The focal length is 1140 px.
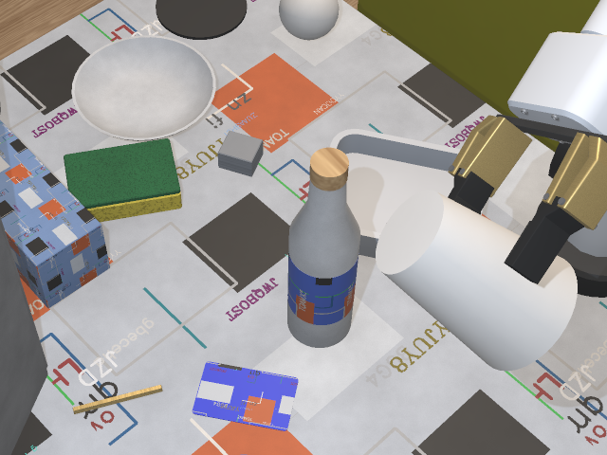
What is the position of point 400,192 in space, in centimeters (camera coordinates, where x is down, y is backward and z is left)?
(-3.5, -115.3, -9.8)

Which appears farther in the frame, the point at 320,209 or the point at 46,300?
the point at 46,300

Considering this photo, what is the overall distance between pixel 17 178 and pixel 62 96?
0.186 m

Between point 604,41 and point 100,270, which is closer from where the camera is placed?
point 604,41

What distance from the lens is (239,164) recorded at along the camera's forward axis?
115.4 cm

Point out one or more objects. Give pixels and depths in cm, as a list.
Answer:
- sponge (124, 179): 111.8 cm

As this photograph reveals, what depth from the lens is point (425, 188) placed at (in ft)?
3.796

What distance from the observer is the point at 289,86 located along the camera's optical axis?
1.240 m

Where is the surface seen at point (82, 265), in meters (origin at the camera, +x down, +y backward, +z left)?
(0.036, -1.057, 0.205)

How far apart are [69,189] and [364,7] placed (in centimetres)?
76.9

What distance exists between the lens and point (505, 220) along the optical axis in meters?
1.139

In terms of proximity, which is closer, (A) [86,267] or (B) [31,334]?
(B) [31,334]

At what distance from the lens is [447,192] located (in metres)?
1.154

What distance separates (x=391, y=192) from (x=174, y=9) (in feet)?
1.156

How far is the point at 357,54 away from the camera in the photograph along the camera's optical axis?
50.07 inches

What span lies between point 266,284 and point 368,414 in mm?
164

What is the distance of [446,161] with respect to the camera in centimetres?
116.0

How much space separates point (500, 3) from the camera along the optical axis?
1509 mm
